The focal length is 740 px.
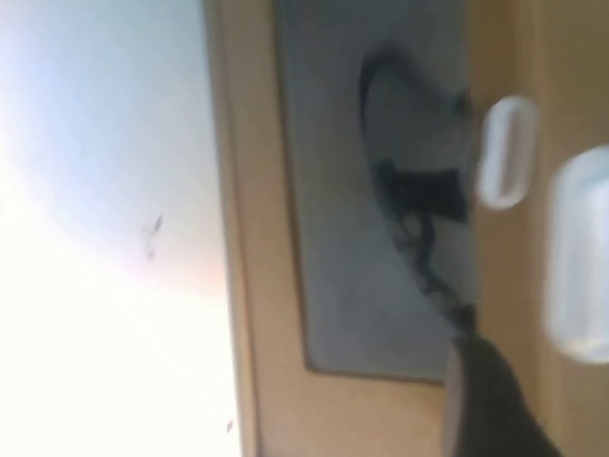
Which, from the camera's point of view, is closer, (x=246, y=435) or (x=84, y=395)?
(x=84, y=395)

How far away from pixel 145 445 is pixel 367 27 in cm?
18.0

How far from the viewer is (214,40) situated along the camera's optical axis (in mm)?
310

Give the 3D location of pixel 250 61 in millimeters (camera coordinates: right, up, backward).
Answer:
(-22, 69, -311)

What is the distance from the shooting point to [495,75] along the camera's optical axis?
0.894ft

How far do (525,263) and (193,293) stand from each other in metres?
0.129

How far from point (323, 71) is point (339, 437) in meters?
0.152

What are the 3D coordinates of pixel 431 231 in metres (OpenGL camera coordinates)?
(0.050, -0.001, -0.294)

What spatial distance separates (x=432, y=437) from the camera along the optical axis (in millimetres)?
294

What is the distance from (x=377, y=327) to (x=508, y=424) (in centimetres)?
21.9

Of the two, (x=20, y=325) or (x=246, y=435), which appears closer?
(x=20, y=325)

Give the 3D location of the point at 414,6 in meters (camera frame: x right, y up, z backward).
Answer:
(0.042, 0.084, -0.287)

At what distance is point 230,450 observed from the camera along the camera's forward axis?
32.4cm

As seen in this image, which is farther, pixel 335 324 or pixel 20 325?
pixel 335 324

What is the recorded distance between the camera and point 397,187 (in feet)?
0.978

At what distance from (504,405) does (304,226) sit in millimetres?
226

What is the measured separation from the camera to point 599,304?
263 mm

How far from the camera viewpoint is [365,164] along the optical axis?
30.2cm

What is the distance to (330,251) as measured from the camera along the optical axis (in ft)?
1.017

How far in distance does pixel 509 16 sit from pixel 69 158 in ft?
0.522

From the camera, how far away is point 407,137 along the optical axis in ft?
0.967
